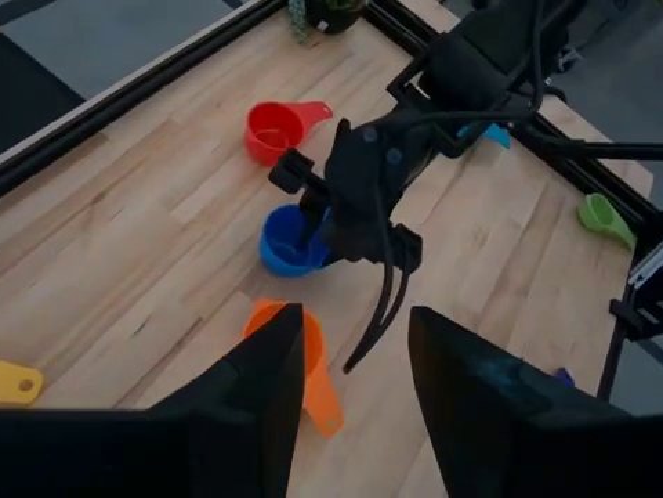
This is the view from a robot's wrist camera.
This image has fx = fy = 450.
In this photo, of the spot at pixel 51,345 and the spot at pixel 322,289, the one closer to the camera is the spot at pixel 51,345.
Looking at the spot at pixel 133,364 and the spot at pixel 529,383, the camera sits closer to the spot at pixel 529,383.
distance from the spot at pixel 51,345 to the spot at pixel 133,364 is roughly 7.8 cm
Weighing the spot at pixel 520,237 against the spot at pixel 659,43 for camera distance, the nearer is the spot at pixel 520,237.
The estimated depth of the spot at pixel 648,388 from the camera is 188.7 cm.
